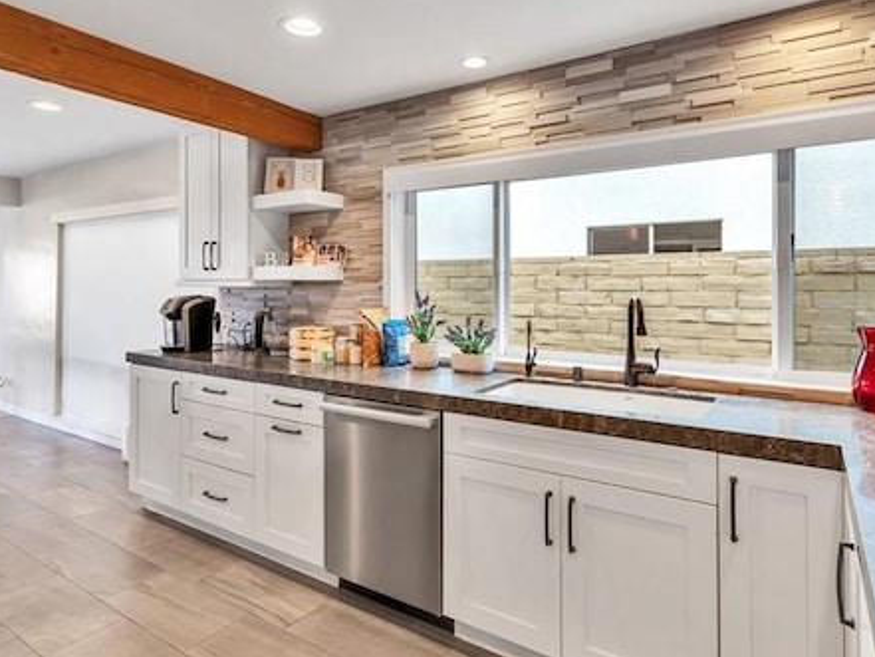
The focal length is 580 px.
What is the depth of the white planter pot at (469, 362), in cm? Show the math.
Edge pixels: (449, 362), (493, 365)
True size ≈ 21.0 cm
Size in the image = √((493 − 449)² + (365 − 362)²) = 44 px
Depth = focal length × true size / size in the image = 580 × 21.0 / 44 = 276.8 cm
